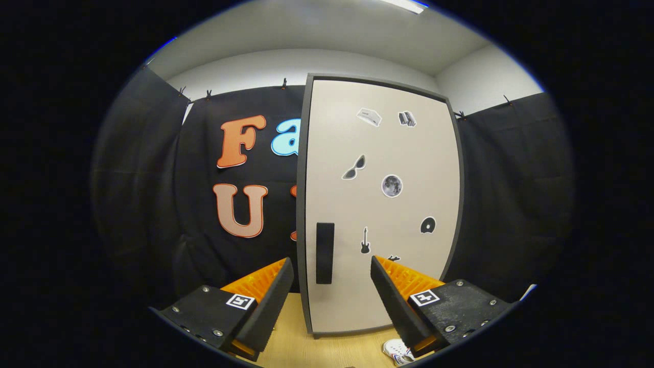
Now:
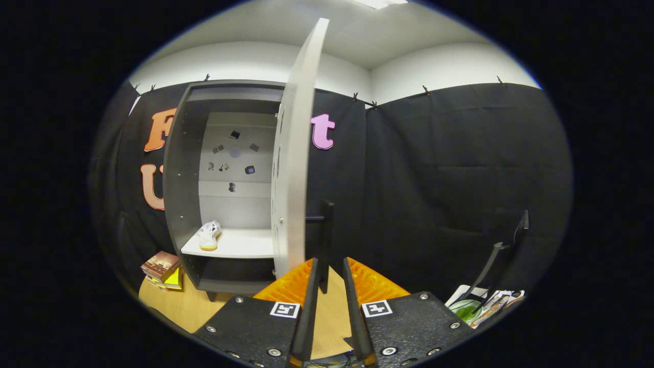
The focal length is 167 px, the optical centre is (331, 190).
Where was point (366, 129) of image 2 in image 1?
[462, 142]
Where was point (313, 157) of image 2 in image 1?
hidden
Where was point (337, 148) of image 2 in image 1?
hidden
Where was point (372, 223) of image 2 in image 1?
[475, 238]
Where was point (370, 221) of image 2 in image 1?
[473, 237]
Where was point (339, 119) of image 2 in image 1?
hidden
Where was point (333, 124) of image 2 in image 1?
hidden
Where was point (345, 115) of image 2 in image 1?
hidden
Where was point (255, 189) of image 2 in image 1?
hidden
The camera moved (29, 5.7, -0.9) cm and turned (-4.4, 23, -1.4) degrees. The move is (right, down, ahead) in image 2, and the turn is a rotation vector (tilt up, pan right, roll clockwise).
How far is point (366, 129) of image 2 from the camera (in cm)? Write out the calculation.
Same point in image 1: (462, 142)
Lens distortion: too large to triangulate
Estimated depth ≈ 123.8 cm
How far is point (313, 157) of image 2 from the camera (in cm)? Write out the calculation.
Same point in image 1: hidden, so can't triangulate
Estimated depth ≈ 104.3 cm
